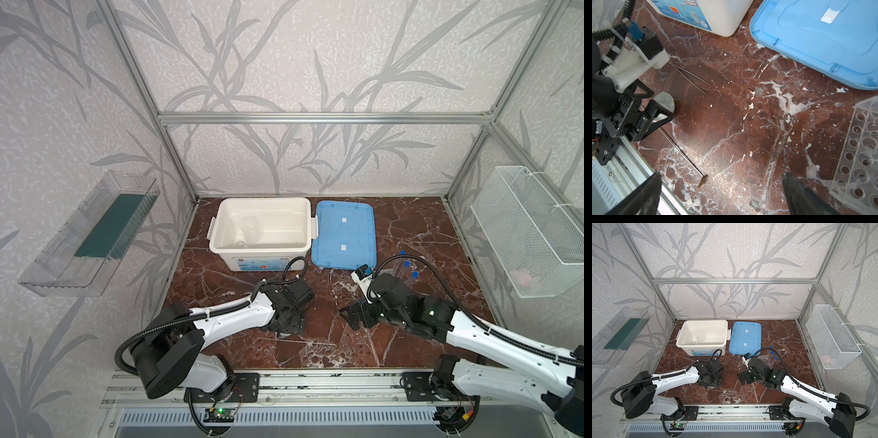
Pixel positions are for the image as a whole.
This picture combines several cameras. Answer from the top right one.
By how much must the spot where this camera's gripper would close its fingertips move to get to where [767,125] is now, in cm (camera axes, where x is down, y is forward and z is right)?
(-2.1, 13.3, 6.9)

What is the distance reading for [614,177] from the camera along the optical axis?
10.03 inches

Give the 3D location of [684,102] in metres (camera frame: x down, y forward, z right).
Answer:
(-0.011, 0.268, -0.117)

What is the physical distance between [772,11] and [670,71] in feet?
0.883

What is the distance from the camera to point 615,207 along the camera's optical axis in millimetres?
56

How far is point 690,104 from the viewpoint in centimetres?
26.4

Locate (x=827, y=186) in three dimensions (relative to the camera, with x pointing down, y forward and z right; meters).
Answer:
(0.107, 0.193, 0.133)

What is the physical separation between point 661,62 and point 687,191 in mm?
226

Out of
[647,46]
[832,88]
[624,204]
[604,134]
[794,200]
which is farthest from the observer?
[604,134]

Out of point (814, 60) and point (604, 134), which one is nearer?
point (814, 60)

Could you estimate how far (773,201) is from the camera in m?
0.199

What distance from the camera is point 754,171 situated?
0.698ft

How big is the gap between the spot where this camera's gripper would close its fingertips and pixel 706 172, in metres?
0.154

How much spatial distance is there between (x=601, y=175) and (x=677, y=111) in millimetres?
251

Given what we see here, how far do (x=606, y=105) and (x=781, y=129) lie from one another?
267 mm

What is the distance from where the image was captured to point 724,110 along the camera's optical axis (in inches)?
9.72

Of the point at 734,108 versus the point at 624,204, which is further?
the point at 734,108

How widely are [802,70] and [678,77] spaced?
0.265 m

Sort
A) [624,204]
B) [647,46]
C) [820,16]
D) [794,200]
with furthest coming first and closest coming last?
1. [820,16]
2. [647,46]
3. [794,200]
4. [624,204]

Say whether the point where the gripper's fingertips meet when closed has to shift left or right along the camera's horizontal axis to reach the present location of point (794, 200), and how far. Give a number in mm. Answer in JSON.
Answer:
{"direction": "right", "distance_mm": 51}

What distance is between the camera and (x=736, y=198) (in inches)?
8.19

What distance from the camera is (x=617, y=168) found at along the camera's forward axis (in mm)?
260

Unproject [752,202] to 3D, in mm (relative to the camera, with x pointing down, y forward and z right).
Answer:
(146, 203, 27)

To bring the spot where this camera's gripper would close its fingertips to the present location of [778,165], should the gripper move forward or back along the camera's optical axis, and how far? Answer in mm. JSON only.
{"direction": "forward", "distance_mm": 116}

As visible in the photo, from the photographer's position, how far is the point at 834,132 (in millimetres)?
207

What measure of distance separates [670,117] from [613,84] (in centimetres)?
10.7

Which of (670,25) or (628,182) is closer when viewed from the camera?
(628,182)
